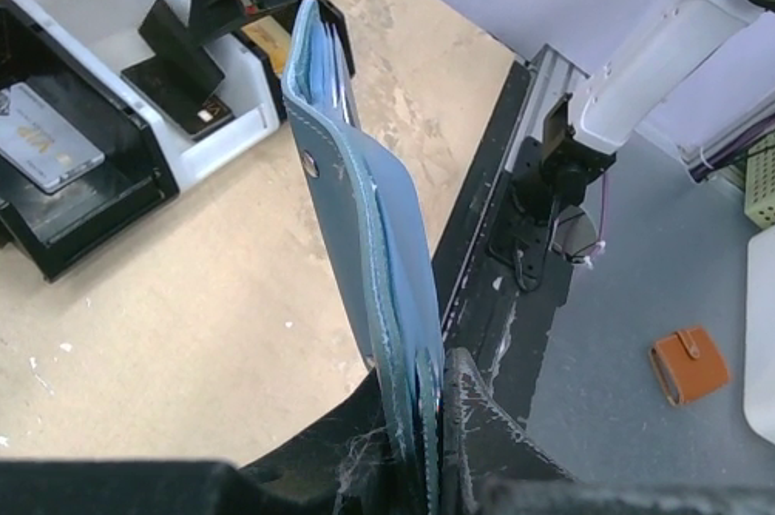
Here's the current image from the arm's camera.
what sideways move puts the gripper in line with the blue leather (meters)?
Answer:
left by 0.010
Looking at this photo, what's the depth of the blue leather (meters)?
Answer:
0.111
